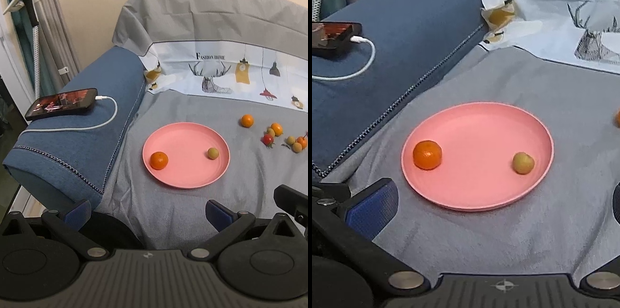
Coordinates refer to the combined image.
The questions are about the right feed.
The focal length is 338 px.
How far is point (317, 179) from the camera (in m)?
0.366
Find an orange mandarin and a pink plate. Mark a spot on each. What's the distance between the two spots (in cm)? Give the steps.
Orange mandarin: pixel (427, 154), depth ≈ 42.8 cm
Pink plate: pixel (464, 199), depth ≈ 39.5 cm
Offset across the image ≈ 7.2 cm
Depth offset = 42.8 - 39.5 = 3.3 cm
Total distance = √(offset across the image² + depth offset²) = √(7.2² + 3.3²) = 7.9 cm
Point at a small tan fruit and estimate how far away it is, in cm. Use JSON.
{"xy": [523, 163], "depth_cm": 41.9}
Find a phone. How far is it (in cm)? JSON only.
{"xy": [314, 37], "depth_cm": 42.0}
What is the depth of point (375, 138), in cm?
46.4
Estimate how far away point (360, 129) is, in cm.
44.6
